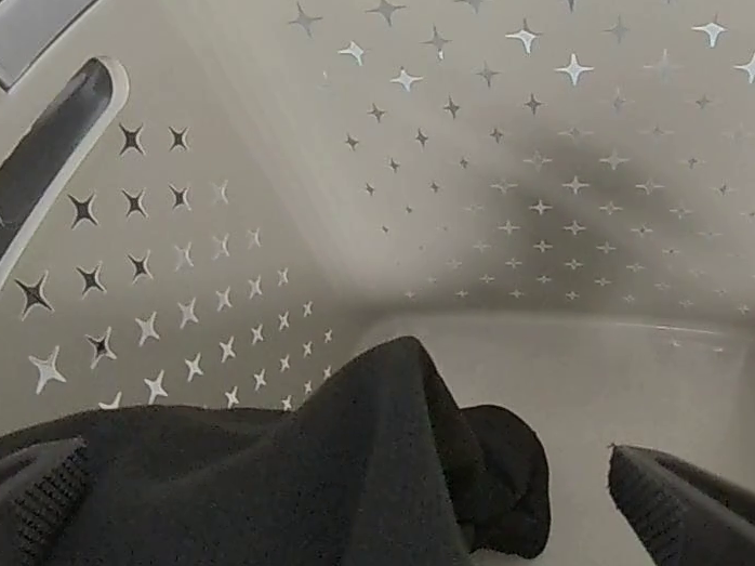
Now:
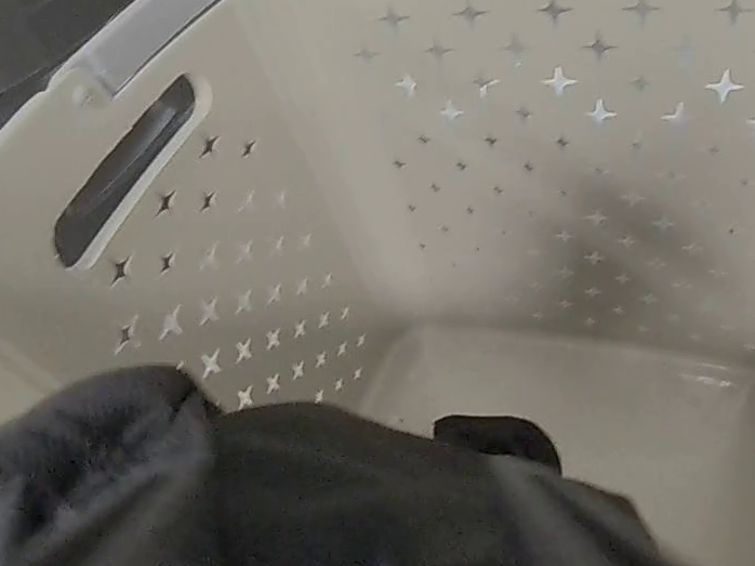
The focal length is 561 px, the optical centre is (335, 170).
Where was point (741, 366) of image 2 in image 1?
[736, 329]
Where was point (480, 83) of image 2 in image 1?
[435, 44]
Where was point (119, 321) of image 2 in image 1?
[38, 354]
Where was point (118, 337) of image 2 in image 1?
[38, 372]
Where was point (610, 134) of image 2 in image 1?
[586, 91]
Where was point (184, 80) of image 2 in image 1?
[95, 65]
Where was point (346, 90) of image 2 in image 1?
[285, 63]
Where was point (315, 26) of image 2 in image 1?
out of view
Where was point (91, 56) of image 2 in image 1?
out of view
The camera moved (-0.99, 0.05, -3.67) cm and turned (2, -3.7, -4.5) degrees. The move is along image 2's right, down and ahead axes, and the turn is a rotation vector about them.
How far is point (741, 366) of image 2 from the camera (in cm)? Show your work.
In image 1: (736, 329)
Lens distortion: too large to triangulate
Depth by eye ~ 35.2 cm
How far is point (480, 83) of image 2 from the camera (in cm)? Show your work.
In image 1: (435, 44)
Lens distortion: small
Corrected for the turn = (435, 44) rotated by (-2, 3.7, 4.5) degrees = (481, 72)
Parallax in y = 72 - 83 = -11 px
Pixels from centre = 72 - 170 = -98 px
Depth = (focal length * move down - pixels from centre * move ahead) / parallax = (561 * 0.05 - (-98) * (-3.67)) / (-11) = (28.05 - 359.66) / (-11) = -331.61 / (-11) = 30.1 cm
